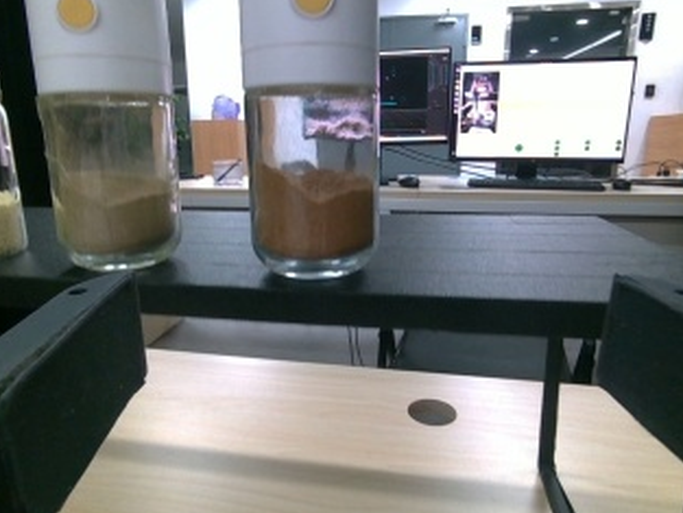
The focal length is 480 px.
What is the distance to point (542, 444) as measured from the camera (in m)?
0.402

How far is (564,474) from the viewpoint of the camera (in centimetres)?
40.3

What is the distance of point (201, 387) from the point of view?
21.35 inches

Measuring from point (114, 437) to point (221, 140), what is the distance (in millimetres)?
4306

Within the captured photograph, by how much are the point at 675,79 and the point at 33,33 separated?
495.8 centimetres

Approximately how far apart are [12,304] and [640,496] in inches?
18.03

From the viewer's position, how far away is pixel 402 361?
106.5cm

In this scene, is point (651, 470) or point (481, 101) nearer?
point (651, 470)

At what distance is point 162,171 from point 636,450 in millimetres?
466

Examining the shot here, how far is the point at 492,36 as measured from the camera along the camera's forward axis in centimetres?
412.5

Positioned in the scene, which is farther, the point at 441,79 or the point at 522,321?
the point at 441,79

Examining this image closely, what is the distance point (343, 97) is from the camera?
0.610 feet

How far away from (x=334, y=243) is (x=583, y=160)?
1745 mm

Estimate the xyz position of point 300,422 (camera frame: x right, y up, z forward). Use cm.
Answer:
(-4.2, -16.7, 47.7)

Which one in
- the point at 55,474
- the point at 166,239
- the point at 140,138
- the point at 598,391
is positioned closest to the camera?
the point at 55,474

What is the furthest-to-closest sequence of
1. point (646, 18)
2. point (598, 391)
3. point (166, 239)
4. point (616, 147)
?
point (646, 18)
point (616, 147)
point (598, 391)
point (166, 239)

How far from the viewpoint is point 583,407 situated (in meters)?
0.507

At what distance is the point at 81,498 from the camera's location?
372 mm

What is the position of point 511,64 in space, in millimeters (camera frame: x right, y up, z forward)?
(592, 669, 1661)

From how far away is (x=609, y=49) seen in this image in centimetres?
402.2

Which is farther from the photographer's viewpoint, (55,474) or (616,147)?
(616,147)

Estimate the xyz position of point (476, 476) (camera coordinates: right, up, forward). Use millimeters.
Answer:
(113, -185, 400)

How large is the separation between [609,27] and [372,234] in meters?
4.775
